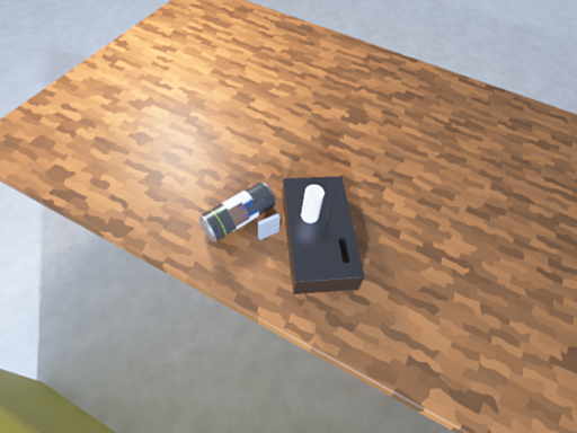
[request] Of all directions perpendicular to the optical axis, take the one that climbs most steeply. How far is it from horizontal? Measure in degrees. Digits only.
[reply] 33
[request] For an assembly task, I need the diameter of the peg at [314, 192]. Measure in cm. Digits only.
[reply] 2.9
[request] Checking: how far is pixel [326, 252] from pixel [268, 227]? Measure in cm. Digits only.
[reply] 11.2
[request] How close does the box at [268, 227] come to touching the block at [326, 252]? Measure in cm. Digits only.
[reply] 1.3
